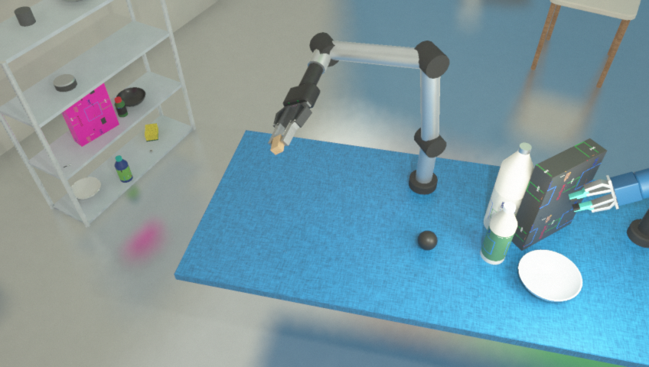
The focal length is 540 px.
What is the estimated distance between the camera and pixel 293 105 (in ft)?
4.588

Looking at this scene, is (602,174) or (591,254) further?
(602,174)

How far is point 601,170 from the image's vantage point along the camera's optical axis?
265.8cm

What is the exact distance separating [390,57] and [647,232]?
34.68 inches

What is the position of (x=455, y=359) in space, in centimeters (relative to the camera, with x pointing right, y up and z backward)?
(48.5, -65.2, -198.6)

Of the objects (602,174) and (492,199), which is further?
(602,174)

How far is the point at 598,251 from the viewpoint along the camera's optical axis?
152.8 centimetres

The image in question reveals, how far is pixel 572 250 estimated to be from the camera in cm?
153.0

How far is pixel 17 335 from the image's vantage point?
2074mm

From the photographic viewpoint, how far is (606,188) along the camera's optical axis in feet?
4.425

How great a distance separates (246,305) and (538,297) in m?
1.171

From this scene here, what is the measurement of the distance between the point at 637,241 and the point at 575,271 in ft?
0.826

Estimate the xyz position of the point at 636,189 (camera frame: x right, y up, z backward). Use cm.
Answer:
(76.1, -1.4, -131.1)

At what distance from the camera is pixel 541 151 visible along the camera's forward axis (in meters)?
2.754

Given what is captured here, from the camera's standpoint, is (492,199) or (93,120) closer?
(492,199)

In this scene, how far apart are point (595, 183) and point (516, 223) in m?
0.214

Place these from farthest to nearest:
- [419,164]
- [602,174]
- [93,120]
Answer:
[602,174] > [93,120] > [419,164]

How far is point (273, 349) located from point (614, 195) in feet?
4.221

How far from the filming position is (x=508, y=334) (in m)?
1.353

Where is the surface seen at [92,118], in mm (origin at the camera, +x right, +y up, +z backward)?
(-1011, 282, -2347)

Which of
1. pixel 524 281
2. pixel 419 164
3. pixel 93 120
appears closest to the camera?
pixel 524 281

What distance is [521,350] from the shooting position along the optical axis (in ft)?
6.586

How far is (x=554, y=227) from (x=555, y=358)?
2.321 feet
